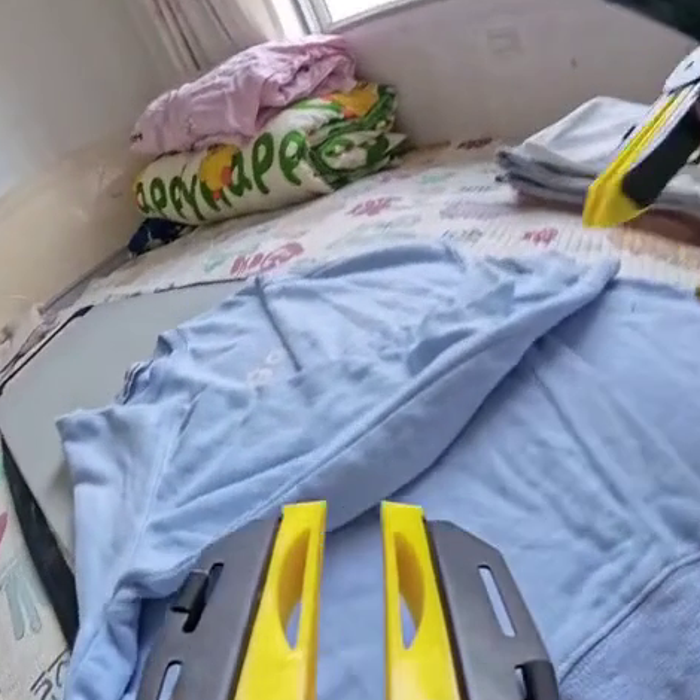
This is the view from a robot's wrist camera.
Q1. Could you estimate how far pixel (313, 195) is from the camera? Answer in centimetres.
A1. 134.6 centimetres

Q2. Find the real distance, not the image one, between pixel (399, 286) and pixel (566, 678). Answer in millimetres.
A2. 419 millimetres

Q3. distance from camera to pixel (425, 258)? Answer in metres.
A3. 0.542 metres

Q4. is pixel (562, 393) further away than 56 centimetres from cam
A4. no

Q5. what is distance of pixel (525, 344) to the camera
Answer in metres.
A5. 0.311 metres

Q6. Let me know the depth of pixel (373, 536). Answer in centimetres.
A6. 23.1 centimetres

